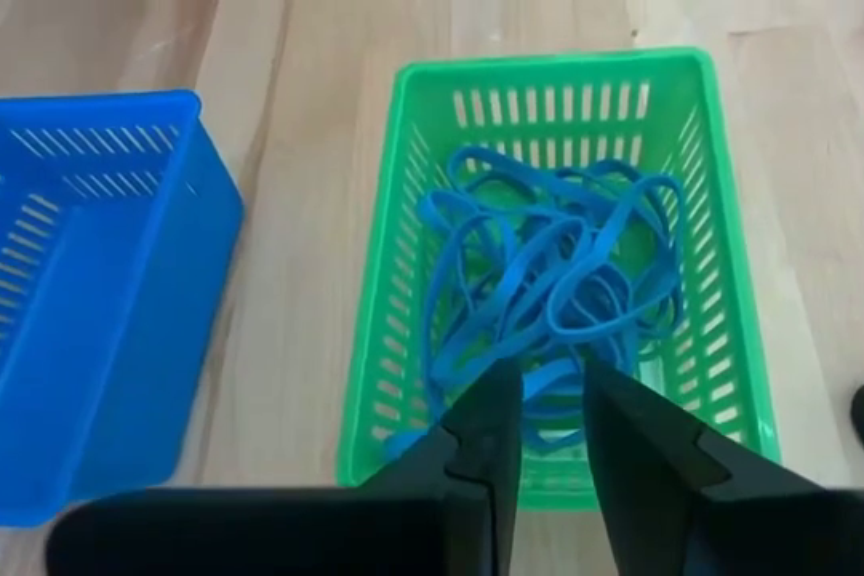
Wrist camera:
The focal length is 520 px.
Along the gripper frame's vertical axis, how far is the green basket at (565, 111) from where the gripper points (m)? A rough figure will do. The gripper's vertical error to the green basket at (565, 111), expressed in its own frame, is 0.05 metres up.
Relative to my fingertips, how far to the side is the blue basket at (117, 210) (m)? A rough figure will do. The left-right offset of the blue basket at (117, 210) with respect to the end effector is 0.20 metres to the left.
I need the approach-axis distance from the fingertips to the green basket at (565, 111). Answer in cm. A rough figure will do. Measured along the approach axis, the fingertips are short of the green basket at (565, 111) by 12 centimetres.
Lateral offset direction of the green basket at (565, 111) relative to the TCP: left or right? Compared with the jaws, the green basket at (565, 111) is off to the right.
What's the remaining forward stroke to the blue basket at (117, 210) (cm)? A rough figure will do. Projected onto the approach axis, the distance from the fingertips to the blue basket at (117, 210) comes to 15 centimetres.
